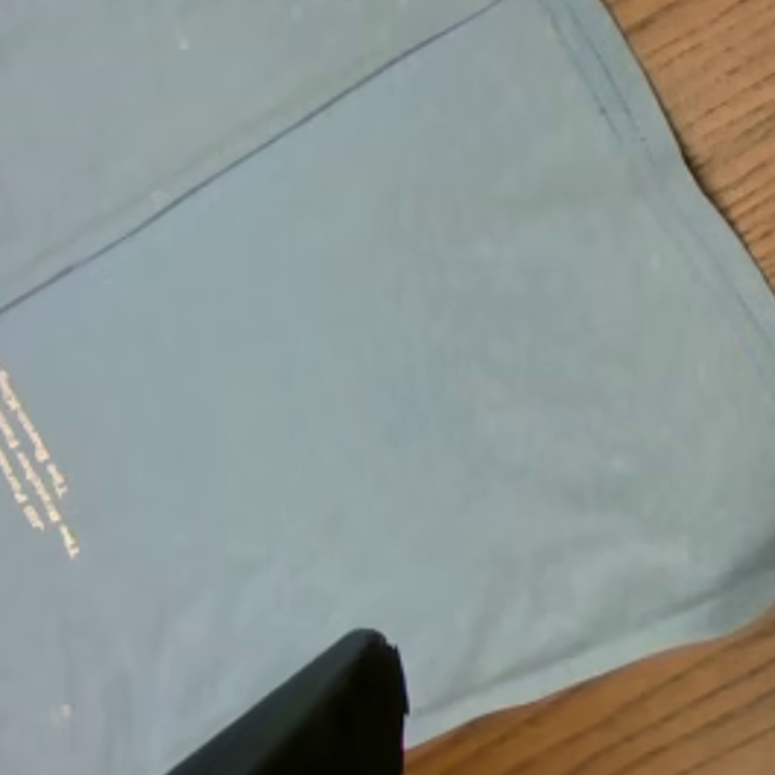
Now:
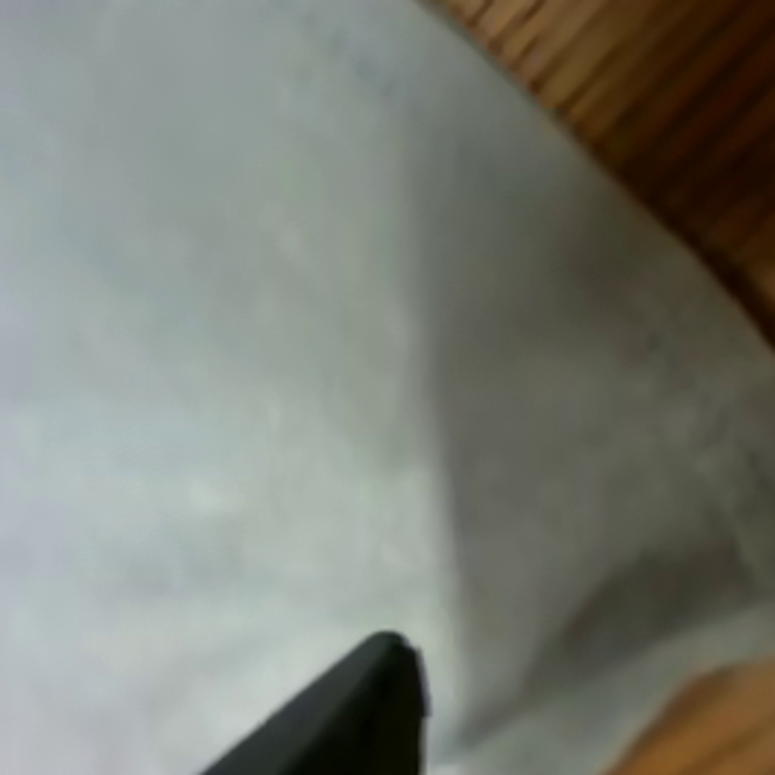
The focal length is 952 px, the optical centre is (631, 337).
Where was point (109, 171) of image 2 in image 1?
[641, 330]
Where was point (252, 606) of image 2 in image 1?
[607, 521]
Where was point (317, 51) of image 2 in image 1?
[733, 312]
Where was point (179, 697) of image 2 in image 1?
[548, 561]
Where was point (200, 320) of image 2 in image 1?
[647, 392]
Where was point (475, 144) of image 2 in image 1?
out of view
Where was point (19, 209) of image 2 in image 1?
[599, 334]
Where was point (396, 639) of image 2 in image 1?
on the gripper
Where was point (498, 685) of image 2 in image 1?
[700, 587]
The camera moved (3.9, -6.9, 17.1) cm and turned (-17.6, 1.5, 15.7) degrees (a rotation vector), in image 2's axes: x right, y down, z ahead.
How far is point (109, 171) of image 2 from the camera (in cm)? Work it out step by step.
Same point in image 1: (641, 330)
Lens distortion: small
With the camera's turn undone = (641, 330) rotated by (17.6, -1.5, -15.7) degrees = (572, 32)
Shift in x = 572 - 109 = 463 px
Pixels from centre = 572 - 631 = -59 px
Depth = (focal length · move right - pixels from centre · move ahead) / shift = (952 · 3.9 - (-59) · 17.1) / 463 = (3712.8 - (-1008.9)) / 463 = 4721.7 / 463 = 10.2 cm
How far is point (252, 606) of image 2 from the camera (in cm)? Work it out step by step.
Same point in image 1: (607, 521)
Lens distortion: small
With the camera's turn undone = (607, 521) rotated by (17.6, -1.5, -15.7) degrees = (593, 233)
Shift in y = 233 - 606 = -373 px
Pixels from centre = 233 - 337 = -104 px
Depth = (focal length · move down - pixels from centre · move ahead) / shift = (952 · (-6.9) - (-104) · 17.1) / (-373) = (-6568.8 - (-1778.4)) / (-373) = -4790.4 / (-373) = 12.8 cm
